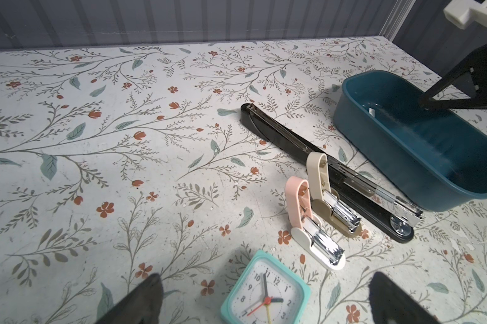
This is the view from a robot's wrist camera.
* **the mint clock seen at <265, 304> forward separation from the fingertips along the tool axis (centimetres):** 5.0
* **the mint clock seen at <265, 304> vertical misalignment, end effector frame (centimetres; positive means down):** 9.4
